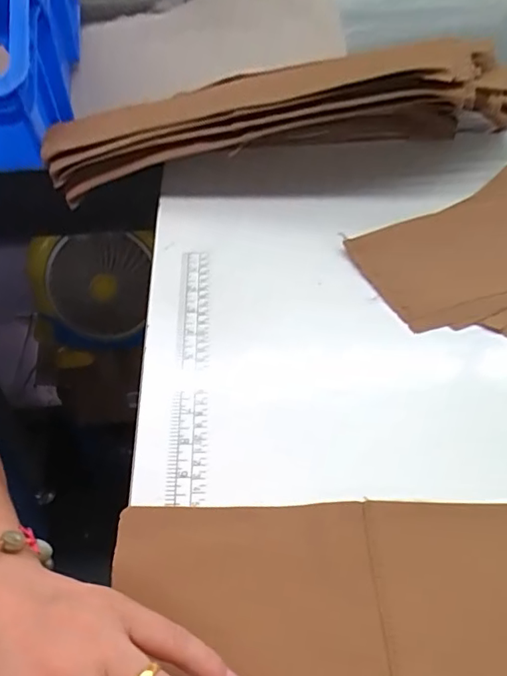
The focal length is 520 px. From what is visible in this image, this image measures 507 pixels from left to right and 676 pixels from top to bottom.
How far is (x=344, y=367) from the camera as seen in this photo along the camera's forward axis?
0.45 metres

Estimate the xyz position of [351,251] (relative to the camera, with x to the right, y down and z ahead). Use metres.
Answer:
(0.072, -0.052, 0.463)

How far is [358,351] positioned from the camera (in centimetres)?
44.1

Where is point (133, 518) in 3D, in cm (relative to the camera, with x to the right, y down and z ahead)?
(-6.8, 10.4, 27.1)

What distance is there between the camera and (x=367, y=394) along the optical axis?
465mm

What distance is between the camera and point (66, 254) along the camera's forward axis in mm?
823

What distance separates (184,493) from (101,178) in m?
0.35

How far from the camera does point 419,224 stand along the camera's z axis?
0.48 m

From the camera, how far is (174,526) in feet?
0.88

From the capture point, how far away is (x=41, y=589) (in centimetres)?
18.7

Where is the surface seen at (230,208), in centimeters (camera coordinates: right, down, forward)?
(-2.6, -9.7, 51.9)

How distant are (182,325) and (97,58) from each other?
53.8 centimetres

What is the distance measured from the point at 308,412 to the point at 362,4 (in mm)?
650

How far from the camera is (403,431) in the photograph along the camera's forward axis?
1.589 ft

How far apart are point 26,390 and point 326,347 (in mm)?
741

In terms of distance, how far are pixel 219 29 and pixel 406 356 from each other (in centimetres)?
60.6

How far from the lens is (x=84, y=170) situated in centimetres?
53.7
